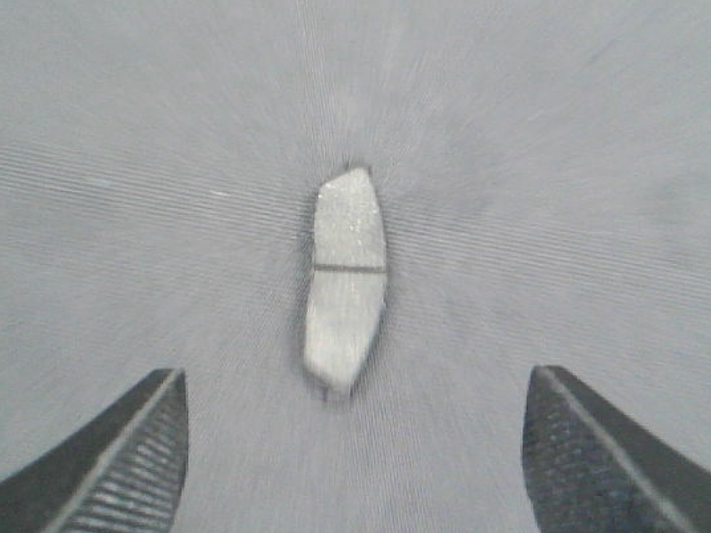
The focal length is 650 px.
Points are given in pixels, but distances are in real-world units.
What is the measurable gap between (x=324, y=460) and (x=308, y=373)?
41 millimetres

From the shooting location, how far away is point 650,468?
8.4 cm

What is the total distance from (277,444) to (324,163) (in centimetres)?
14.5

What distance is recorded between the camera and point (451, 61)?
1.204 feet

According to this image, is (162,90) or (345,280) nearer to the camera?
(345,280)

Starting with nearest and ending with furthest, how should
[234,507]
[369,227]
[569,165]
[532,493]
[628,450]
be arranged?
[628,450], [532,493], [234,507], [369,227], [569,165]

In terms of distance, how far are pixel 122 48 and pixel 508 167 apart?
0.220m

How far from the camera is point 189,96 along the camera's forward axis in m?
0.354

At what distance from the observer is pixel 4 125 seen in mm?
344

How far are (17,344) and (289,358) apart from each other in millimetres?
129

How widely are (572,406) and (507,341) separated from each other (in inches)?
9.09

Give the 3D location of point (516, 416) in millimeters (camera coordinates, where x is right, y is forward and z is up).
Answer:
(77, 318, -72)

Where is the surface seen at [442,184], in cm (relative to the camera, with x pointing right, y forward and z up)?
(4.6, 34.7, 4.3)

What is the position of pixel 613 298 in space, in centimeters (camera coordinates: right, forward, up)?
(13.1, 33.5, -1.7)

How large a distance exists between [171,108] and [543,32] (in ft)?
0.698

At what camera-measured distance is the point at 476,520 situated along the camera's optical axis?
305 mm

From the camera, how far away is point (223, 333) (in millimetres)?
321

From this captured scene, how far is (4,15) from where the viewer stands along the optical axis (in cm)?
36.1

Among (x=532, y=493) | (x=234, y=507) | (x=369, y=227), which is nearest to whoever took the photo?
(x=532, y=493)

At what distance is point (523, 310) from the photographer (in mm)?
331

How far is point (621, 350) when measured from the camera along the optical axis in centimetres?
32.9

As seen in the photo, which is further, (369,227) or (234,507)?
(369,227)

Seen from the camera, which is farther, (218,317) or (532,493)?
(218,317)
